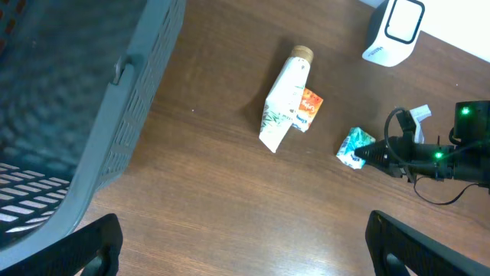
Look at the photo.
How far apart are the jaw tips and the grey basket seen at (75, 100)?
=> ~44.6 centimeters
